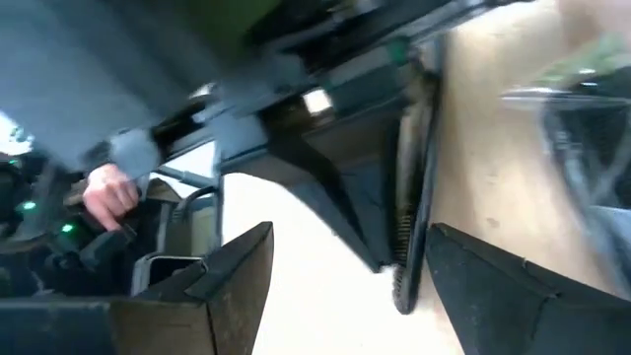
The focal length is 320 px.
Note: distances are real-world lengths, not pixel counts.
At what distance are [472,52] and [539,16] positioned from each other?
0.075 feet

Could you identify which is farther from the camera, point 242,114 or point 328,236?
point 328,236

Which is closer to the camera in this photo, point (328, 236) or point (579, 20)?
point (579, 20)

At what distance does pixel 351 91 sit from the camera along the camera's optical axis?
0.361 ft

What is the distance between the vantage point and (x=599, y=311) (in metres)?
0.049

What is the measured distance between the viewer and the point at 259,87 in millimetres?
108

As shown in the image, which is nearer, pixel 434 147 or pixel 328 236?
pixel 434 147

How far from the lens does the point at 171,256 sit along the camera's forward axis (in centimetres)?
21.1

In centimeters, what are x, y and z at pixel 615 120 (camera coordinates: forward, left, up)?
(8.9, -8.2, 1.7)

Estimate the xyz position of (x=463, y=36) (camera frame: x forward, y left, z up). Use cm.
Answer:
(13.0, -5.9, 5.8)

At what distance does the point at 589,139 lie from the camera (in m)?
0.092

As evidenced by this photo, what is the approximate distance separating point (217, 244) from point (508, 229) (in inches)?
7.26

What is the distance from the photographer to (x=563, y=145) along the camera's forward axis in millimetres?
96

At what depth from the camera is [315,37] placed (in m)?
0.101

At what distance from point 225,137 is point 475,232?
0.096 metres

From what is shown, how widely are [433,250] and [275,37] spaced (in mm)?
82

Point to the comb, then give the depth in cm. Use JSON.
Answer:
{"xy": [409, 187], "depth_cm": 13.2}

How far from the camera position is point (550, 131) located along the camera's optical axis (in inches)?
3.89
